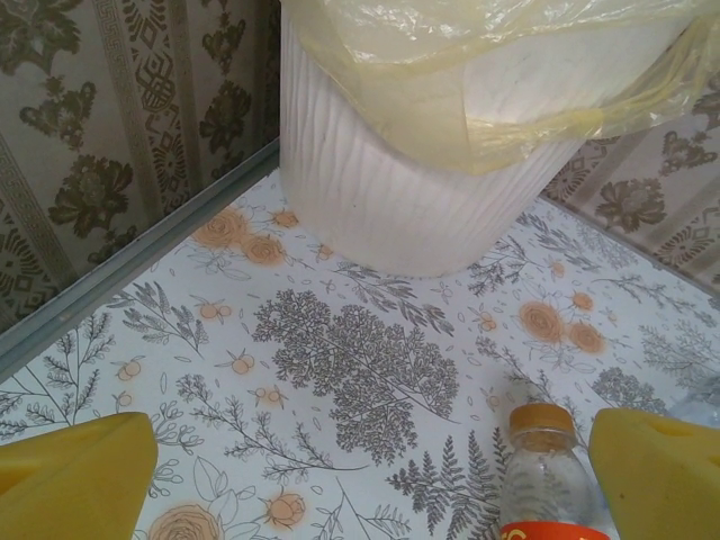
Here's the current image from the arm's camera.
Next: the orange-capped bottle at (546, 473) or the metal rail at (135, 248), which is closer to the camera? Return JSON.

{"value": "orange-capped bottle"}

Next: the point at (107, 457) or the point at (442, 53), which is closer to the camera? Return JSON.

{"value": "point at (107, 457)"}

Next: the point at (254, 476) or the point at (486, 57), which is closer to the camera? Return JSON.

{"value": "point at (486, 57)"}

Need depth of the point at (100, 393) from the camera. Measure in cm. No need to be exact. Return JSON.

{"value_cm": 26}

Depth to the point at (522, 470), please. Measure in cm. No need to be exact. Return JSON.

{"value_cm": 27}

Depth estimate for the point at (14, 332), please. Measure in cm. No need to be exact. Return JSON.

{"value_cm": 28}

